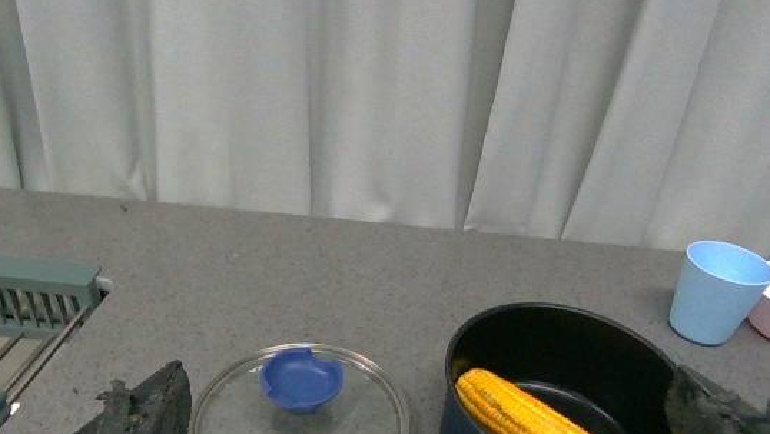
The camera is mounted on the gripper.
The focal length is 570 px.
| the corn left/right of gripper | right |
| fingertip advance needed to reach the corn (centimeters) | 19.8 |
